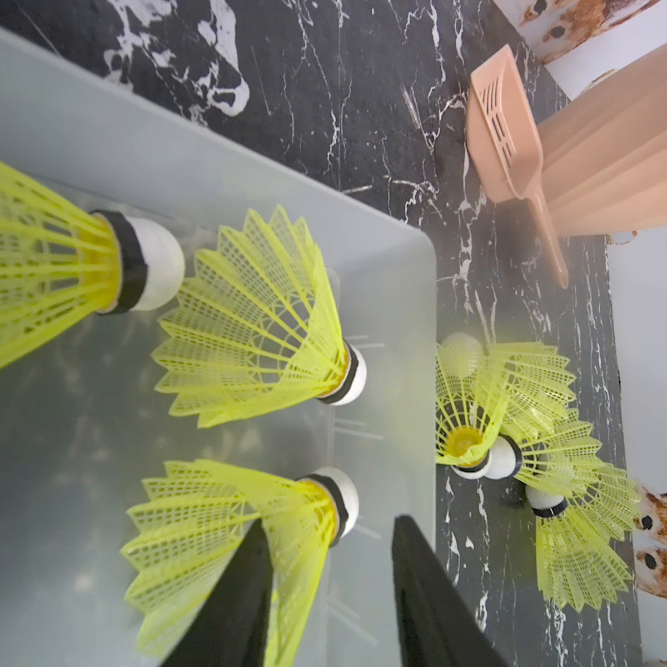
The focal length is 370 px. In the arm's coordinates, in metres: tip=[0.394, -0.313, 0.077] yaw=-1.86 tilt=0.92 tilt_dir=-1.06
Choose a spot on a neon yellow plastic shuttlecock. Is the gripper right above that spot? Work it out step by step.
Neon yellow plastic shuttlecock: pixel (198, 512)
Where the gripper would land: (284, 513)
Error right in the image ≈ -0.013 m
Error up in the image ≈ -0.004 m
Image right, in the arm's axes = (cos(yaw), sin(yaw)) = (cos(-1.86), sin(-1.86)) = (-0.285, -0.958)
Image up, in the arm's axes = (-sin(yaw), cos(yaw)) = (0.958, -0.285)
Move = error right × image right + error up × image up = -0.013 × (-0.285, -0.958) + (-0.004) × (0.958, -0.285) = (0.000, 0.014) m
Target = tip + move = (0.394, -0.313) + (0.000, 0.014) = (0.394, -0.299) m
Distance to move = √(0.000² + 0.014²) = 0.014 m
Lined up (within 0.02 m)? 0.014 < 0.02, so yes
